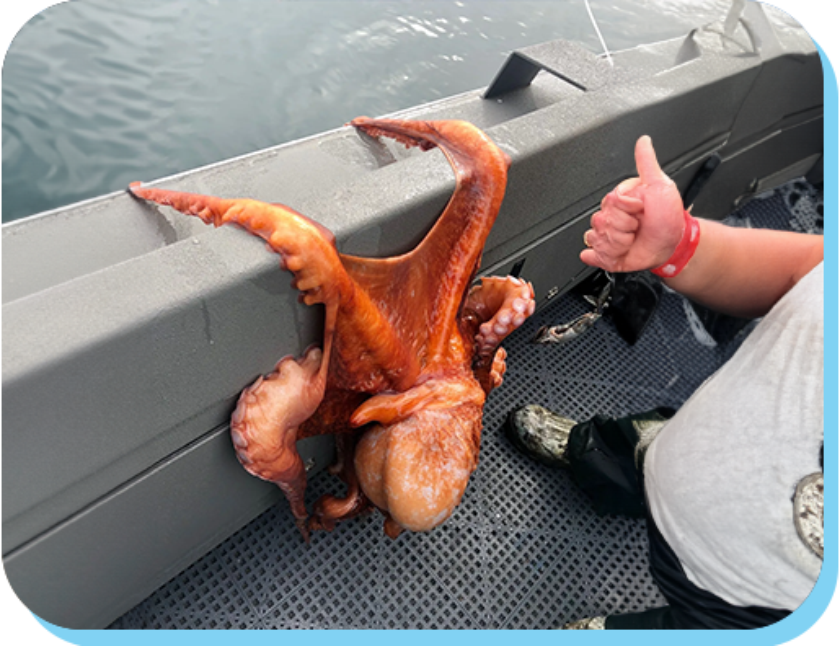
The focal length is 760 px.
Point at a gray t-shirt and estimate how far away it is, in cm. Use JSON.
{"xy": [746, 462], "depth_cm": 85.6}
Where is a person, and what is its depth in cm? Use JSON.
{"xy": [723, 429], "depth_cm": 89.0}
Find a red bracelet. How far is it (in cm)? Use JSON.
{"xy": [682, 248], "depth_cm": 92.3}
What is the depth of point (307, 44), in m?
1.069
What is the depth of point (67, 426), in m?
0.703
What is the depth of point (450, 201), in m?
0.931
